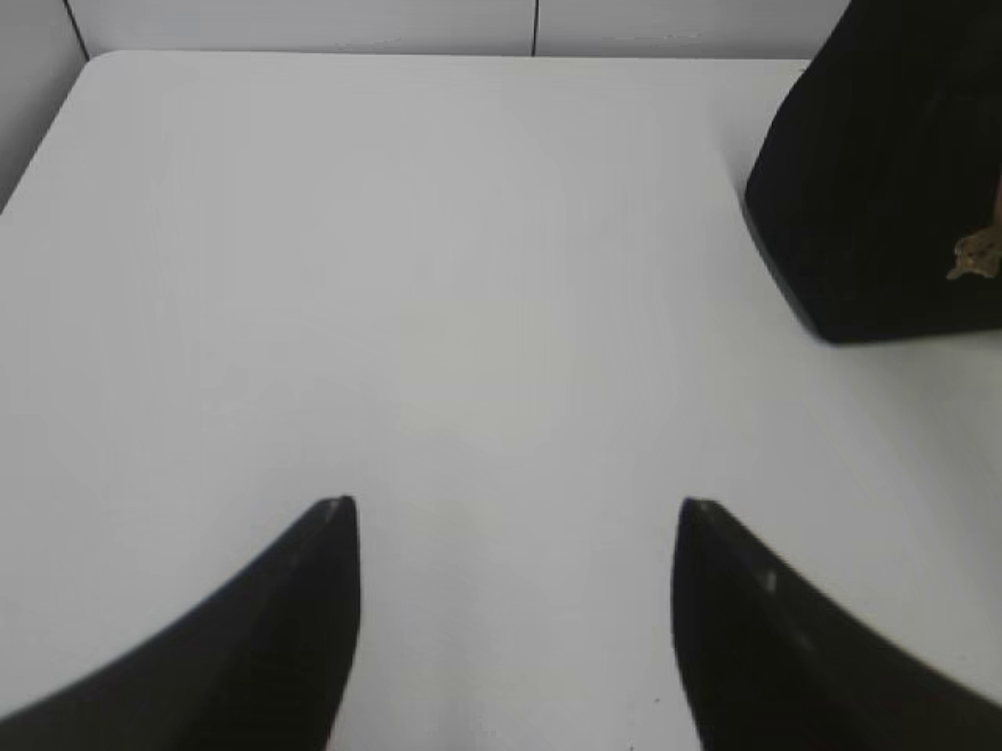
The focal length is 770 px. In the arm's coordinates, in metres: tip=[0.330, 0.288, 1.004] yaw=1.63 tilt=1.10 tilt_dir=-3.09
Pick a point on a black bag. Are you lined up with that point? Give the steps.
Black bag: pixel (885, 188)
Where the gripper would land, going straight down: below the picture
Error right in the picture ≈ 0.177 m
Error up in the picture ≈ 0.243 m
Picture right, in the arm's axes = (cos(yaw), sin(yaw)) = (cos(1.63), sin(1.63)) = (-0.059, 0.998)
Picture up, in the arm's axes = (-sin(yaw), cos(yaw)) = (-0.998, -0.059)
Move = error right × picture right + error up × picture up = 0.177 × (-0.059, 0.998) + 0.243 × (-0.998, -0.059) = (-0.253, 0.162) m
New position = tip + move = (0.330, 0.288) + (-0.253, 0.162) = (0.077, 0.450) m
Distance to move = √((-0.253)² + 0.162²) = 0.300 m
Lined up (within 0.02 m)? 0.300 ≥ 0.02, so no
